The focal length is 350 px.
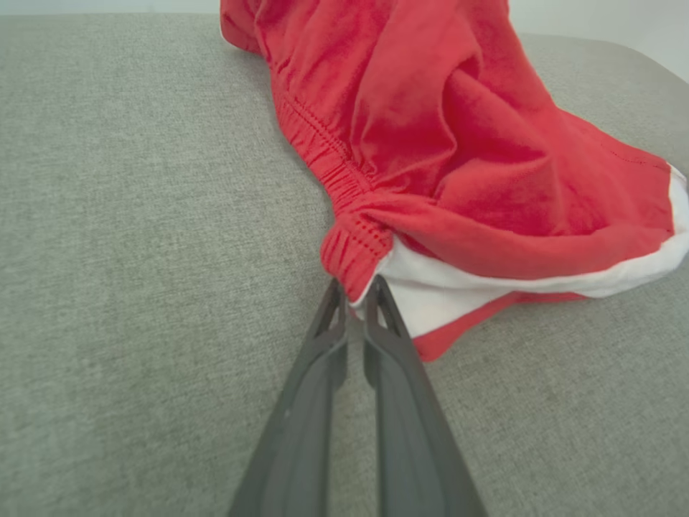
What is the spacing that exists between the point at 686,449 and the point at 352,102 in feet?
0.663

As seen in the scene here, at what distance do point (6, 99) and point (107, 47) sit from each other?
6.5 cm

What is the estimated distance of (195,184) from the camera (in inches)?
5.69

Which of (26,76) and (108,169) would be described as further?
(26,76)

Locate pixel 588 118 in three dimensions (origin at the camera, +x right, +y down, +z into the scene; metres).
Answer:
(0.185, -0.107, 0.257)

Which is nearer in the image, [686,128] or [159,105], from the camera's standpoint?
[159,105]

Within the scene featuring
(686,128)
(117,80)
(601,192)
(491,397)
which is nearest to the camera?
(491,397)

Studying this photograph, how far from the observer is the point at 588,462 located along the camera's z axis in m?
0.126

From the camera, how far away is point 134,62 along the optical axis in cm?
18.7

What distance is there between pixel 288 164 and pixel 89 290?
91 millimetres

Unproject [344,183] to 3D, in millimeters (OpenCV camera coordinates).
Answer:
(0, -30, 142)

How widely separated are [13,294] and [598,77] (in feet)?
1.514

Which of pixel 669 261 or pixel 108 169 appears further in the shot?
pixel 669 261

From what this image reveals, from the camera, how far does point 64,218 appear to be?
12.6 cm

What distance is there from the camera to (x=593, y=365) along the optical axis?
0.471ft

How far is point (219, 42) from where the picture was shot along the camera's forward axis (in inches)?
8.48

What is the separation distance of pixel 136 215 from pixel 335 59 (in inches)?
3.97

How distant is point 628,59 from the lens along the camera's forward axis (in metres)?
0.415

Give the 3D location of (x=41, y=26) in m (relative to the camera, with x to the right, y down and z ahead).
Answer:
(-0.182, -0.139, 0.199)

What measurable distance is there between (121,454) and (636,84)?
0.510 metres

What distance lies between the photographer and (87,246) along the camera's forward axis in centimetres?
12.2

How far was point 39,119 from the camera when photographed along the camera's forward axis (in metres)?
0.150

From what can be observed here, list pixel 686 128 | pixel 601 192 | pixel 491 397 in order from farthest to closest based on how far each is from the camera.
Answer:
pixel 686 128 → pixel 601 192 → pixel 491 397
